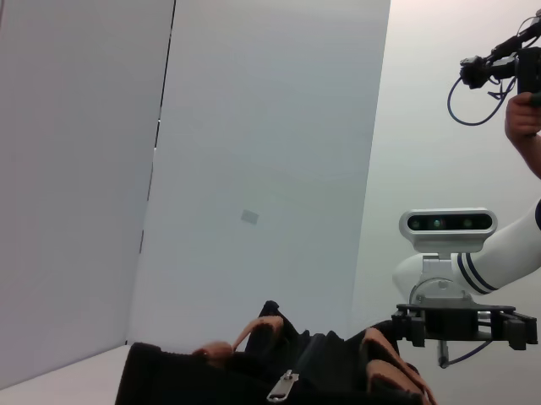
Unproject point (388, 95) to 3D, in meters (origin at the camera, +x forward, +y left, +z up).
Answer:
(2.019, -0.481, 0.427)

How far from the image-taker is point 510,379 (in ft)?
7.66

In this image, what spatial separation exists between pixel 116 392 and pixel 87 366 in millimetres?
114

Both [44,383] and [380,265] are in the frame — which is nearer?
[44,383]

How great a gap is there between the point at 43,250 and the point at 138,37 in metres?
0.40

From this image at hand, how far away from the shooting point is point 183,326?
3.133 feet

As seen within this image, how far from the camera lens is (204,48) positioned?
983 millimetres

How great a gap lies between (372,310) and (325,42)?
133.7cm

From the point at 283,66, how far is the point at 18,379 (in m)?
0.66

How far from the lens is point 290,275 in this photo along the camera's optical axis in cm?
93.0

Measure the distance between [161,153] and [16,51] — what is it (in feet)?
1.20

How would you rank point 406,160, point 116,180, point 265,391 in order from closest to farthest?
point 265,391 → point 116,180 → point 406,160

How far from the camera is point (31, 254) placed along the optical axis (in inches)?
27.25

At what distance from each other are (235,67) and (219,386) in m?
0.82

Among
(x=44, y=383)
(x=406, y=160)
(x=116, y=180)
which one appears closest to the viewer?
(x=44, y=383)

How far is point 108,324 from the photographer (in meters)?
0.90

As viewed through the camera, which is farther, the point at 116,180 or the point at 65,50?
the point at 116,180

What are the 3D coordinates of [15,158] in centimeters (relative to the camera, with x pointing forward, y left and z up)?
(64.9, 31.1, 5.8)

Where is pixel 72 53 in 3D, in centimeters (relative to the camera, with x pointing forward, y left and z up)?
(73.6, 27.3, 21.5)

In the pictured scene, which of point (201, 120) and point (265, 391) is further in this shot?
point (201, 120)

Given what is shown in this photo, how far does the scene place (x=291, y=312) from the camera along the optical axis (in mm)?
926

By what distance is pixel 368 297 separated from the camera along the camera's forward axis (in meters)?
2.03

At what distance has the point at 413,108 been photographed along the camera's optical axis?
2.00 metres
